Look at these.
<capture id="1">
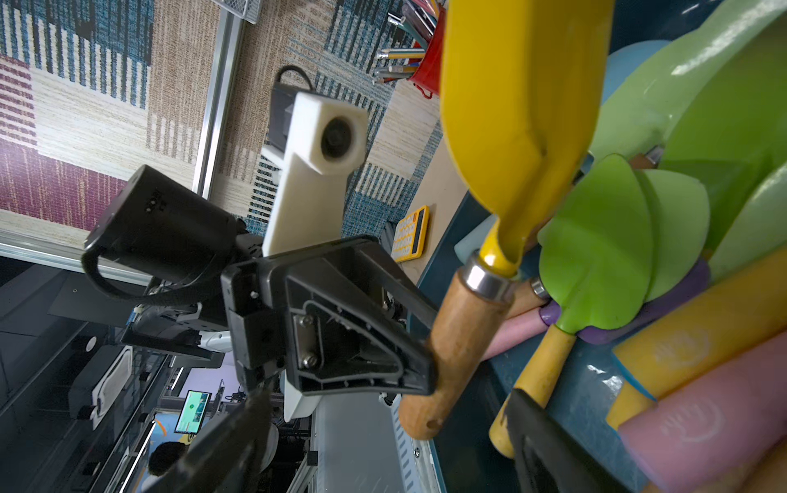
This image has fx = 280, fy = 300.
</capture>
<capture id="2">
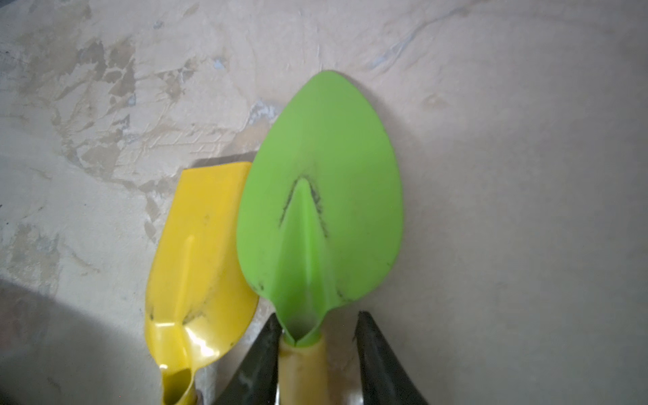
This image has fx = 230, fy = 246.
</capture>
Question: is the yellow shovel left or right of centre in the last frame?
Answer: Left

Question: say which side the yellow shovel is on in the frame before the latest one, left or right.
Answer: Right

